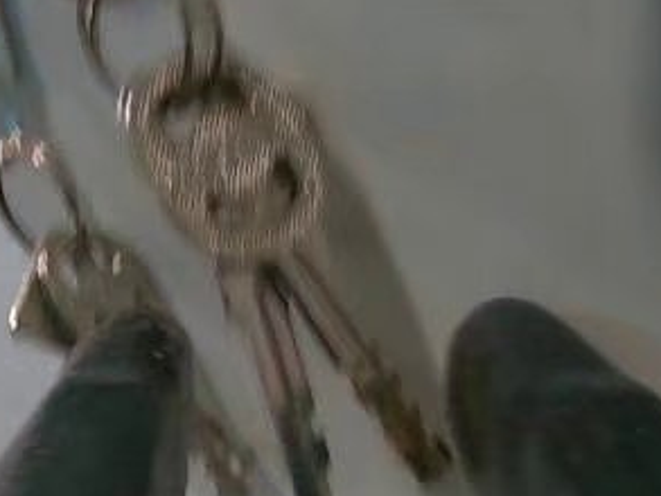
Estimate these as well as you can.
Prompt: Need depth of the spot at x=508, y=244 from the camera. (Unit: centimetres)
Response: Maybe 9.6 centimetres.

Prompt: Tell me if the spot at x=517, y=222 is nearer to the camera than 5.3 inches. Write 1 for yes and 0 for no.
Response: 1

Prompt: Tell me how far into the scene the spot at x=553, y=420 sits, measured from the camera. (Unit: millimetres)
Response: That's 84 millimetres.

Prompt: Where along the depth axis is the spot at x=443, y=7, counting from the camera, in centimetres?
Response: Its depth is about 8.7 centimetres.

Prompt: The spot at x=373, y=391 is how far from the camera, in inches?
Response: 4.7 inches, roughly.

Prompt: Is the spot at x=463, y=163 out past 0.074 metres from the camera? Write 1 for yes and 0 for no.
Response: 1

